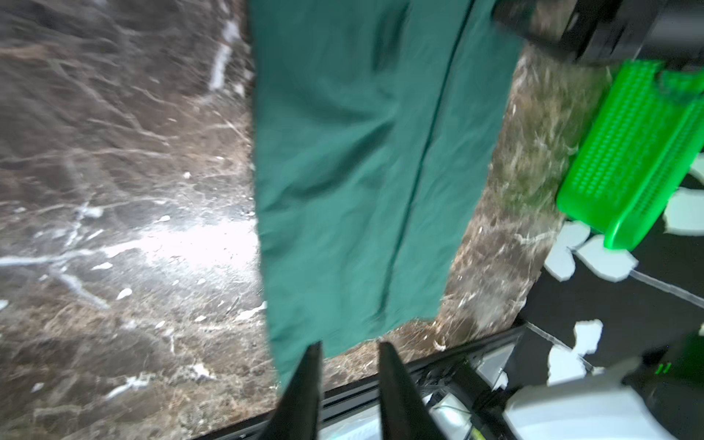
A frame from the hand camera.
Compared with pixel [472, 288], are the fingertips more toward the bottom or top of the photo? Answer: The fingertips are nearer the bottom of the photo than pixel [472, 288].
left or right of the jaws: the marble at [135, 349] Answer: Hmm, left.
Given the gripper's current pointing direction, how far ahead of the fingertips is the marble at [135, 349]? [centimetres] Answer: About 5.9 centimetres.
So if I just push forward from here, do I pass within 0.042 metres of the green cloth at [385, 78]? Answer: no
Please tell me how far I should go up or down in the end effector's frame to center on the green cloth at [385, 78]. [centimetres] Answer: Move 9.0 centimetres up.
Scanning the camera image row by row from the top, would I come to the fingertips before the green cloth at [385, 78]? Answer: No.
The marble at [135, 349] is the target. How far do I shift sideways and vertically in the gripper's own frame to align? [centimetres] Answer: You'd move 15.7 centimetres left and 7.9 centimetres down.
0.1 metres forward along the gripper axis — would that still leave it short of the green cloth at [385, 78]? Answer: yes
